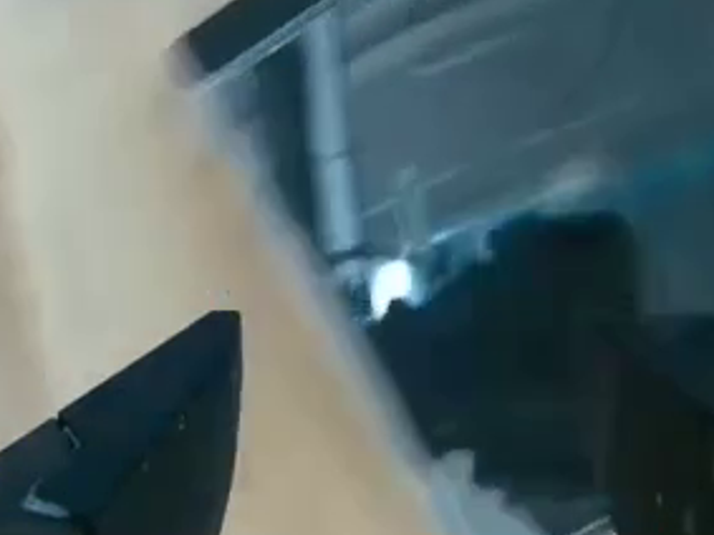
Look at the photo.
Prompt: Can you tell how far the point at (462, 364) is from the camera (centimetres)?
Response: About 19 centimetres from the camera.

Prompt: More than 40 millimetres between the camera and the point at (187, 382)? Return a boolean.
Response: true

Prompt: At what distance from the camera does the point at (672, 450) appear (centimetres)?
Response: Its depth is about 9 centimetres.

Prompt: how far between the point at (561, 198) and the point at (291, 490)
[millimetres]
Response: About 94 millimetres.

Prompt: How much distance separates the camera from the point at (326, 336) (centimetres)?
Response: I'd estimate 20 centimetres.

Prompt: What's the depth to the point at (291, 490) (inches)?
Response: Roughly 8 inches from the viewpoint.

